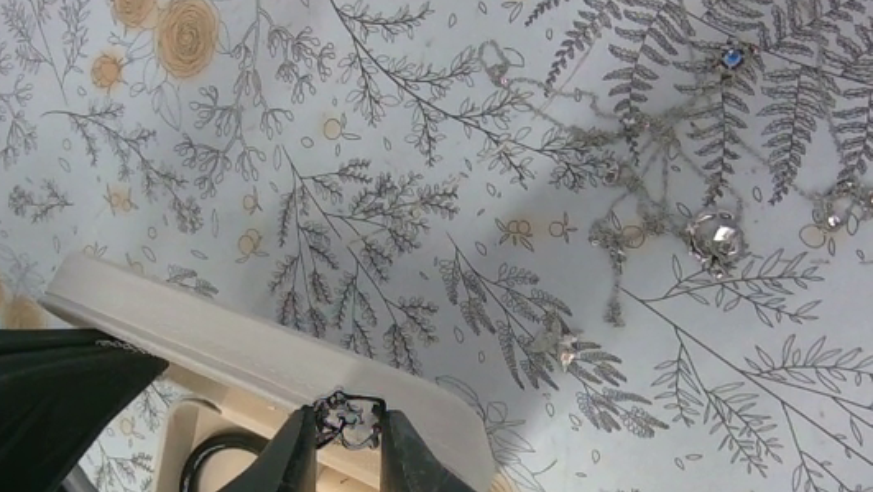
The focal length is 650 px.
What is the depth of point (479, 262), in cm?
26.4
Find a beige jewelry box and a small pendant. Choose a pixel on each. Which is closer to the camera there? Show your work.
Beige jewelry box: at (250, 371), depth ≈ 18.4 cm
Small pendant: at (714, 234), depth ≈ 22.4 cm
Comparison: 18.4 < 22.4
Closer to the camera: beige jewelry box
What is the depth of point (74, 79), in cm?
35.1
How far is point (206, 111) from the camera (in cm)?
31.5
